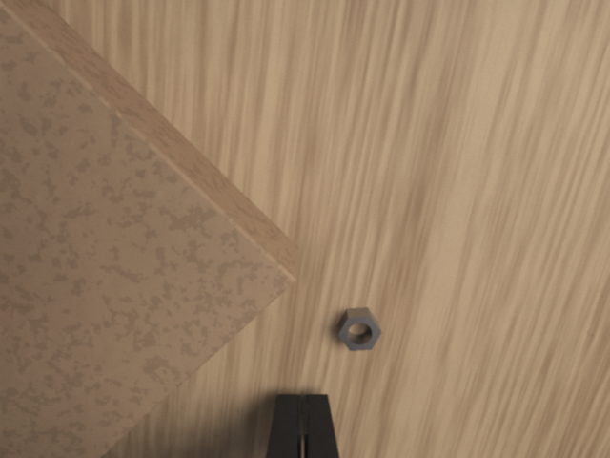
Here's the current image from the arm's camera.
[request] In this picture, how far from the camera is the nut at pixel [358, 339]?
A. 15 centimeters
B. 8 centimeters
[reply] A.
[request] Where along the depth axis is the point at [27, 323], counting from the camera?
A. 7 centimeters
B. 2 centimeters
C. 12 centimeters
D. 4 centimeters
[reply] C.
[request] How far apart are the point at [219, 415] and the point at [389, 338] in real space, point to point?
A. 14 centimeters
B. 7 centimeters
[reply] B.
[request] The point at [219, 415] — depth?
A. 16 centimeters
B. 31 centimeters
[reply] A.
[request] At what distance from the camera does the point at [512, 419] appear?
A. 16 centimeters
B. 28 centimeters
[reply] A.
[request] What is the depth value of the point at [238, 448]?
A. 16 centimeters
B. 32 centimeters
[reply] A.
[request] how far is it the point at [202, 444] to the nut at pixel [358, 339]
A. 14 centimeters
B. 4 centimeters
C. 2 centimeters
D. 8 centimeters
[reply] D.
